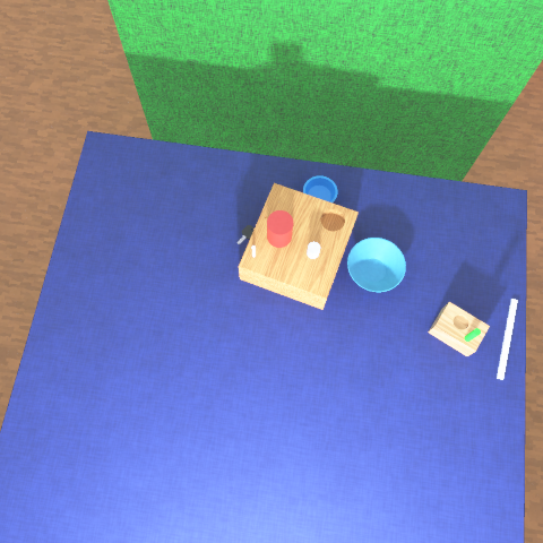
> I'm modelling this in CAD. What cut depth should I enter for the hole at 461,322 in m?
0.007 metres
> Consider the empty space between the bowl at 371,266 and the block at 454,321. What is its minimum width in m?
0.095 metres
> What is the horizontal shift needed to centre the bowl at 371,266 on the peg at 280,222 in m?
0.194 metres
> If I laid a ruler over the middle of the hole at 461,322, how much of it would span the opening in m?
0.029 metres
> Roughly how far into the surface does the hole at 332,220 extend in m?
0.019 metres
